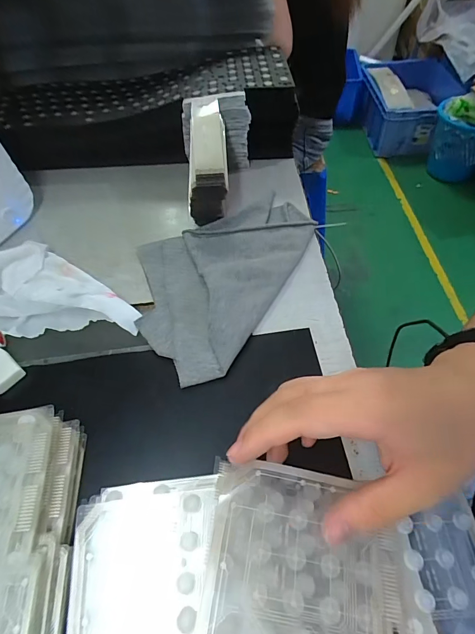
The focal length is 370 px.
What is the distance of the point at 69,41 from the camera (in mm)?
518

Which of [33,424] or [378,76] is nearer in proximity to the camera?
[33,424]

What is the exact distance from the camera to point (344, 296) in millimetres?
1487

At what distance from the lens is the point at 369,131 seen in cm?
234.7

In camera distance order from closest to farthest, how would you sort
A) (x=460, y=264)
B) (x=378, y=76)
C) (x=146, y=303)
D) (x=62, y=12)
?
(x=146, y=303) < (x=62, y=12) < (x=460, y=264) < (x=378, y=76)

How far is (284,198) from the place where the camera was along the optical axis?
0.42m

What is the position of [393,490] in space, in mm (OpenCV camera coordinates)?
(82, 91, 193)

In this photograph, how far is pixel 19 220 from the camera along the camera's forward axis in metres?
0.41

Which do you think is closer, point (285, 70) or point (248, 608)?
point (248, 608)

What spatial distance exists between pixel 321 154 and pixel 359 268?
57.4cm

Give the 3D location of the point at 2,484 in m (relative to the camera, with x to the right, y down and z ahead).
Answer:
(-0.143, 0.102, 0.224)

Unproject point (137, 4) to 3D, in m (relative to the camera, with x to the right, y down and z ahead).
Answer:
(-0.135, -0.423, 0.496)

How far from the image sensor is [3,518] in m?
0.21

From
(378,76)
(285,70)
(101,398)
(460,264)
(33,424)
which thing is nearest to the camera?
(33,424)

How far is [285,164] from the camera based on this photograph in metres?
0.47

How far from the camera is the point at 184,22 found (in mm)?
515

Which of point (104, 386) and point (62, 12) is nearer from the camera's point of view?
point (104, 386)

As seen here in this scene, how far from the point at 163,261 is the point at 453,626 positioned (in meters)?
0.34

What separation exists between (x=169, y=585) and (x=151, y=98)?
1.581ft

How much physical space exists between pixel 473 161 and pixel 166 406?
7.520ft

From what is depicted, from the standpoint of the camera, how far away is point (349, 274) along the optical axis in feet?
4.94

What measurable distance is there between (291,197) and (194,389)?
257mm

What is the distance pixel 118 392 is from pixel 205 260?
14.9cm
